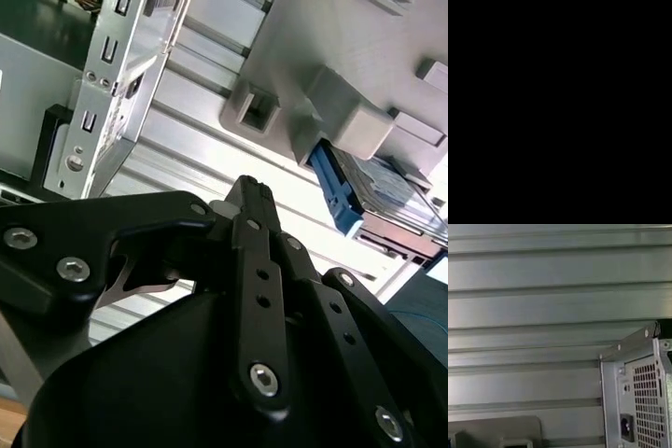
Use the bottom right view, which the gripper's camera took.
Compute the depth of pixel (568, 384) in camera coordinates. It's 38.2 centimetres away.
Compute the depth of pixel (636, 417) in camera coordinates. It's 31.5 centimetres away.
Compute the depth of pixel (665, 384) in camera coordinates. It's 21.4 centimetres away.
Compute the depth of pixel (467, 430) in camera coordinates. It's 35.9 centimetres away.
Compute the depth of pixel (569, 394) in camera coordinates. It's 38.0 centimetres away.
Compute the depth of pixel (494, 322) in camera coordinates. It's 38.5 centimetres away.
